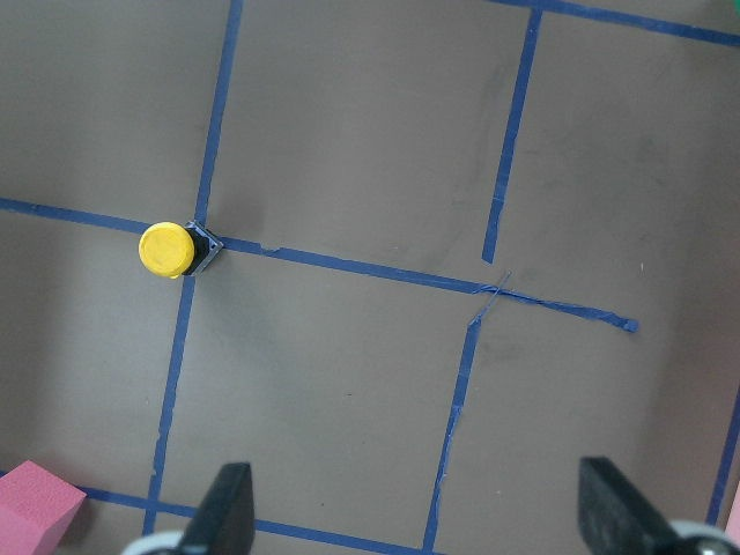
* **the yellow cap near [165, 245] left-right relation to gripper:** Left
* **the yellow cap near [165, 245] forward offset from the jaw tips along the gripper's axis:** 0.220 meters
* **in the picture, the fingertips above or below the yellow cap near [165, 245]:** Below
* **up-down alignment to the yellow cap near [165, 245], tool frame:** 0.059 meters up
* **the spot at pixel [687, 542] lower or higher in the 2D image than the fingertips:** Lower
